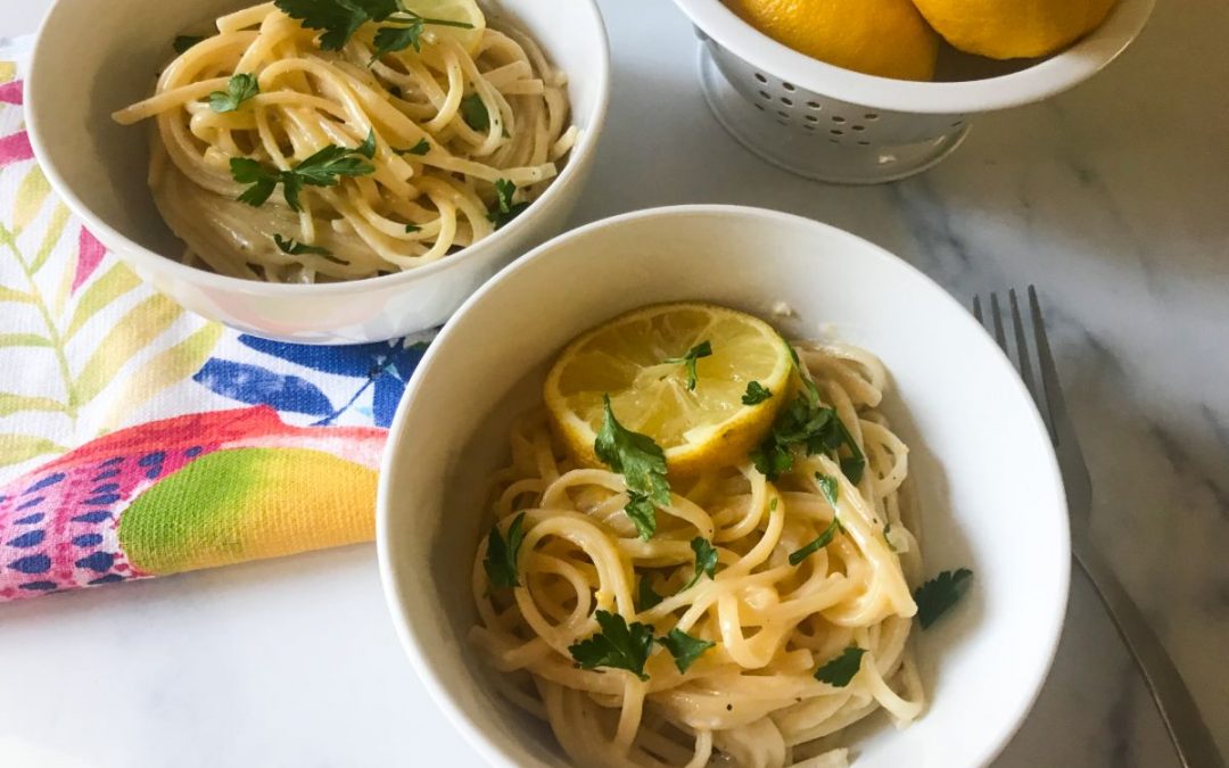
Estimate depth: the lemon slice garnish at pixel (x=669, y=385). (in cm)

The lemon slice garnish at pixel (x=669, y=385) has a depth from the camera of 34.4 cm.

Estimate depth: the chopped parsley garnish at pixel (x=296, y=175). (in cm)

The chopped parsley garnish at pixel (x=296, y=175) has a depth from the camera of 36.7 cm.

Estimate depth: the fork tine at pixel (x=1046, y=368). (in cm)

The fork tine at pixel (x=1046, y=368) has a depth from the camera of 36.6 cm.

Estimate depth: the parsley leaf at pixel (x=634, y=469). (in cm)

The parsley leaf at pixel (x=634, y=469) has a depth from the camera of 33.0 cm.

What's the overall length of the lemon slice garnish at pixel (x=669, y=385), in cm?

The object referred to as the lemon slice garnish at pixel (x=669, y=385) is roughly 5.7 cm long.

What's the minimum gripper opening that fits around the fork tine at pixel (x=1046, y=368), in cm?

The estimated width of the fork tine at pixel (x=1046, y=368) is 0.3 cm.

